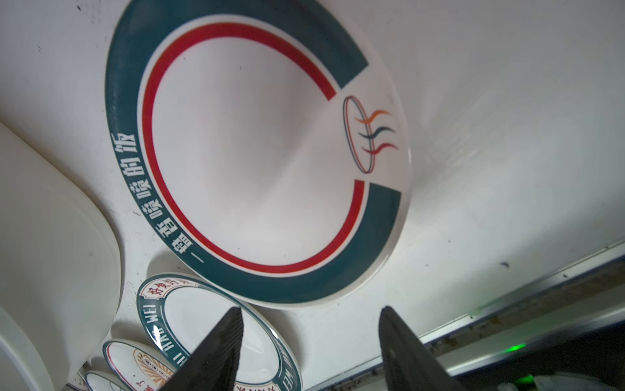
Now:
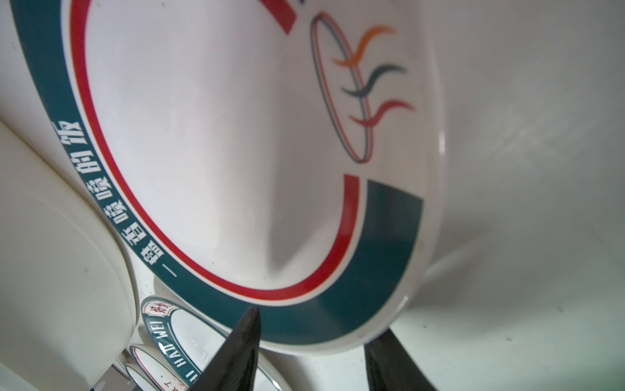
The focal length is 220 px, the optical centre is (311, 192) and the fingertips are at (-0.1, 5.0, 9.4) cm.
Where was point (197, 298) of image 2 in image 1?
[219, 277]
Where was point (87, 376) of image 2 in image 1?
[71, 363]
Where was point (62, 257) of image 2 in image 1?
[72, 241]
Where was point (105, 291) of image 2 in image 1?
[103, 276]
